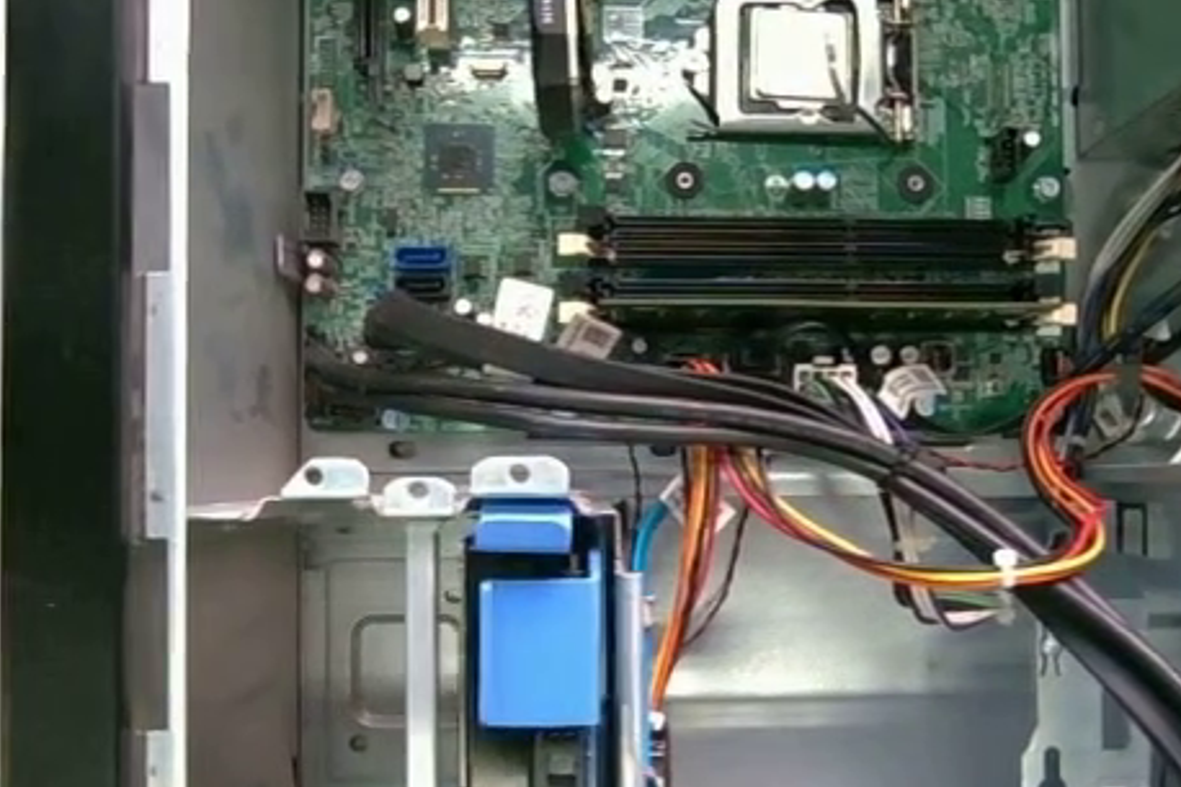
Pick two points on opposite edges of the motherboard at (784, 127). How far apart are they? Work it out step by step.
Physical size ≈ 24.3 cm
Edges: (305, 127), (1061, 127)
Size in the image = 1061 − 305 = 756 px
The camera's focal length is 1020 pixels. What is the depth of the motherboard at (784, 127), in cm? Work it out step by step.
Depth = focal length × physical size / size in the image = 1020 × 24.3 / 756 = 32.8 cm
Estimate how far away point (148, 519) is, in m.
0.169
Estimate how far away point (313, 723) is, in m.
0.329
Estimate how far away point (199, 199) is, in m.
0.242
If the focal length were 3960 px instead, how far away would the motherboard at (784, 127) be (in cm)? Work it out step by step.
Depth = focal length × physical size / size in the image = 3960 × 24.3 / 756 = 127.3 cm
